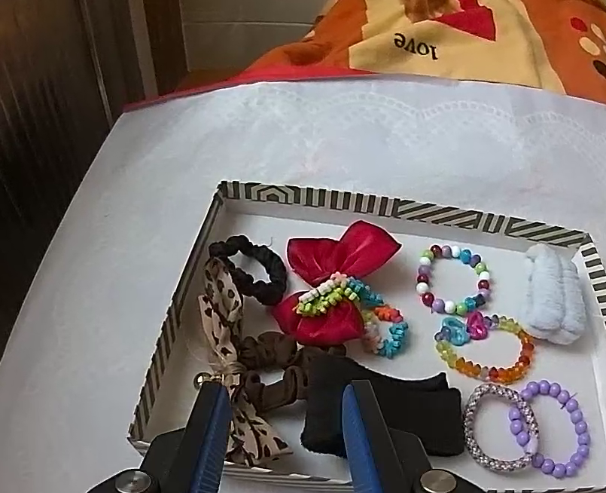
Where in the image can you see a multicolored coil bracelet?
(382, 324)

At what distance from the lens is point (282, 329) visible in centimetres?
31.3

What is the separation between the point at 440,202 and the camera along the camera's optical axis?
1.342 ft

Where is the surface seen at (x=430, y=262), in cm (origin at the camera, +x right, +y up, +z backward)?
(10.5, -1.2, -36.9)

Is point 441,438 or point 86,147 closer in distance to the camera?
point 441,438

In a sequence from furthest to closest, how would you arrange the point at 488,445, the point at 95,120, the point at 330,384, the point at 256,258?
the point at 95,120 → the point at 256,258 → the point at 488,445 → the point at 330,384

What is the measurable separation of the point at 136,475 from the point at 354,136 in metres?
0.397

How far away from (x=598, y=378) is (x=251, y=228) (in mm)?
308

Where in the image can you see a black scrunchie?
(252,267)

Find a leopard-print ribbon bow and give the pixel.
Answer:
(229, 365)

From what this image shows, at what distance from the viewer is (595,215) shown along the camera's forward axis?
0.413m

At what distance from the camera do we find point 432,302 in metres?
0.335

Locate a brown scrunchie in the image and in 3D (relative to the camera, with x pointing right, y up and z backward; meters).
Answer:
(281, 358), at (-0.013, -0.069, -0.281)

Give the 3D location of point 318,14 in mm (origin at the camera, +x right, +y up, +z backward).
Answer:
(29, 396, -723)

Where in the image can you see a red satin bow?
(355, 251)

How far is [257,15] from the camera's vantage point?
28.89 inches

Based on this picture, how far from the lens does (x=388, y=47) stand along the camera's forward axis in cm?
47.8

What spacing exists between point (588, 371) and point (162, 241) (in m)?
0.359

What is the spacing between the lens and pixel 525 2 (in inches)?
21.87

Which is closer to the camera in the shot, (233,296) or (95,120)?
(233,296)

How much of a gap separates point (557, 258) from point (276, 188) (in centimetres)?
23.6

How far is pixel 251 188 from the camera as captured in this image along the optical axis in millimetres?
378
